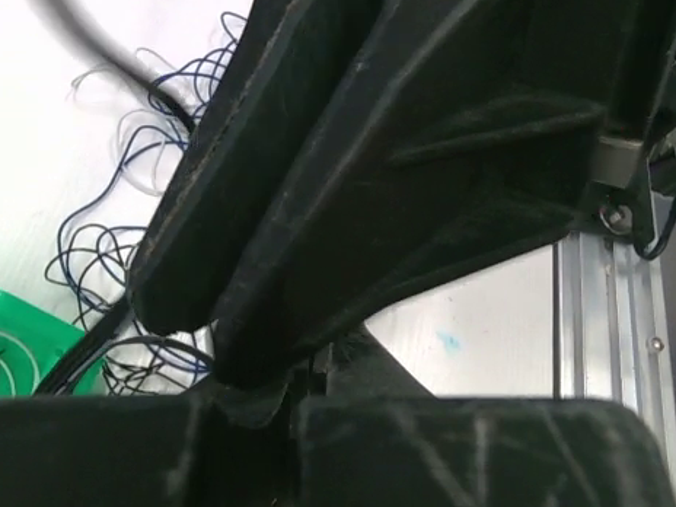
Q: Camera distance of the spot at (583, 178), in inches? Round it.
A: Approximately 4 inches.
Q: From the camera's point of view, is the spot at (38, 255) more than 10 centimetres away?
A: Yes.
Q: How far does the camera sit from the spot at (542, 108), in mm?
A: Its depth is about 92 millimetres.
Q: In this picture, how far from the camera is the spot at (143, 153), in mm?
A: I'd estimate 382 millimetres.
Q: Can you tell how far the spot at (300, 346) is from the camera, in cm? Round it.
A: Maybe 9 centimetres.
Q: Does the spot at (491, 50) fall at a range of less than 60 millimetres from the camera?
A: No.
